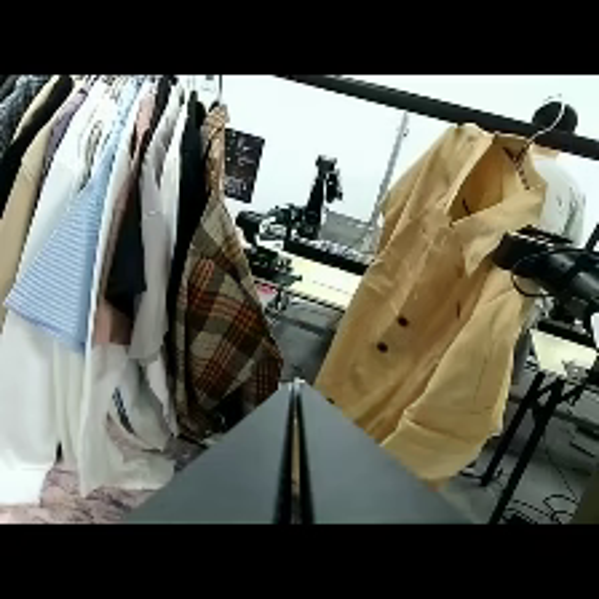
Question: What distance is the spot at pixel x=300, y=177 from the camera at?
(1) 207 cm
(2) 365 cm
(3) 644 cm
Answer: (2)

Question: How far is it from the spot at pixel x=145, y=121 over to the spot at pixel x=113, y=359?
(1) 35 cm
(2) 162 cm
(3) 16 cm
(4) 75 cm
Answer: (1)

Question: how much further back is the spot at pixel x=183, y=399 compared to the spot at pixel x=33, y=201
(1) 31 cm
(2) 113 cm
(3) 16 cm
(4) 59 cm
Answer: (3)

Question: Estimate depth: the spot at pixel x=145, y=121.
(1) 43 cm
(2) 63 cm
(3) 93 cm
Answer: (3)

Question: I'm wondering how far the spot at pixel x=183, y=399 is from the spot at pixel x=300, y=177.
(1) 68 cm
(2) 137 cm
(3) 276 cm
(4) 34 cm
Answer: (3)

Question: how about the spot at pixel x=65, y=426, is it farther than 50 cm from the camera
(1) Yes
(2) No
Answer: (1)

Question: Could you tell me how far apart the spot at pixel x=60, y=445 and the spot at pixel x=65, y=426 really are?
(1) 1 cm
(2) 4 cm
(3) 8 cm
(4) 2 cm
Answer: (2)

